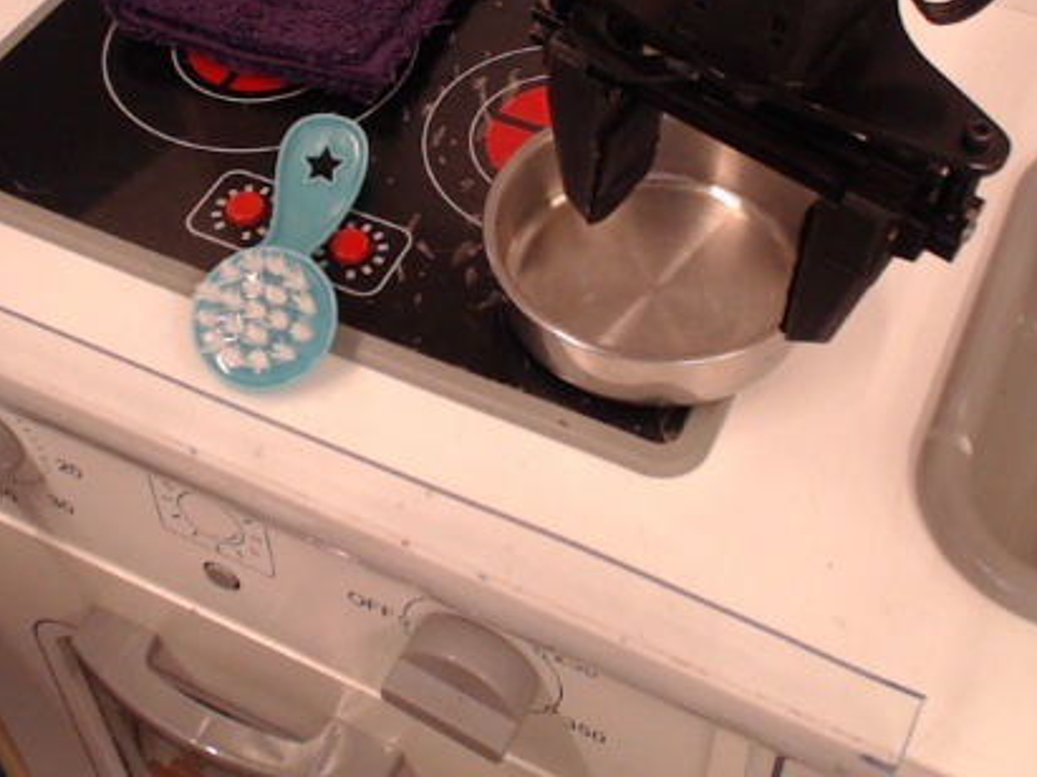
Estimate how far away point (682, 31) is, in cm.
29.4
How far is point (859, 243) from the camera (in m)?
0.294
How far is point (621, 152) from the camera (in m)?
0.341
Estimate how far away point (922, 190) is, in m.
0.296
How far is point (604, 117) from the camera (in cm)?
32.2
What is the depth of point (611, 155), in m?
0.337
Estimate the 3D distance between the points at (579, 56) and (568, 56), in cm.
0.2
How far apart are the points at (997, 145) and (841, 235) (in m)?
0.034
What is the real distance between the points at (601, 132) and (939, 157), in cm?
7.5
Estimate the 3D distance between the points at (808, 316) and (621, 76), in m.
0.063
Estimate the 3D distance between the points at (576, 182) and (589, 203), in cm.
0.6
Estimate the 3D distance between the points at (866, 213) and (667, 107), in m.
0.051
